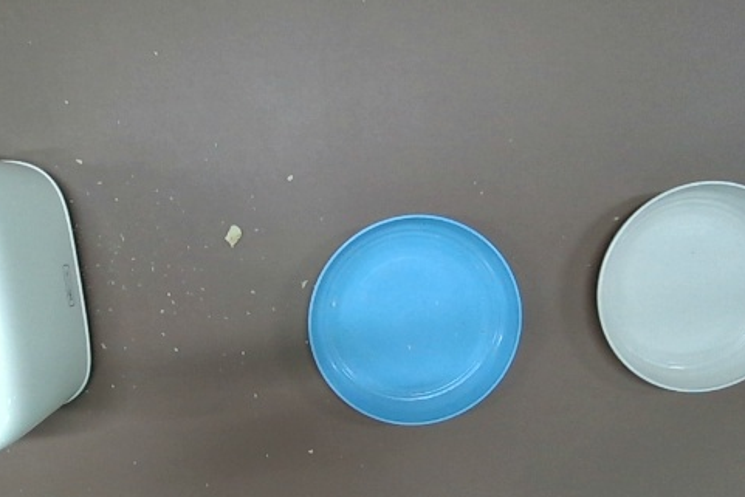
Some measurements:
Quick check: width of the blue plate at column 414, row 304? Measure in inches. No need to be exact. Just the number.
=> 8
